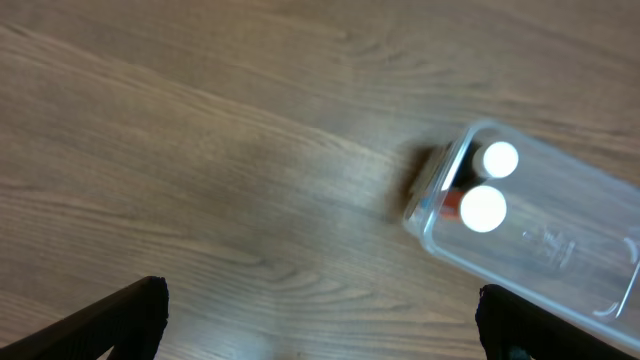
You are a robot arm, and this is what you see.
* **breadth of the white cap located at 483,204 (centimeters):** 3.7
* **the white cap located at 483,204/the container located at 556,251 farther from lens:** container
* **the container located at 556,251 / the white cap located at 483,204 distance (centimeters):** 21.9
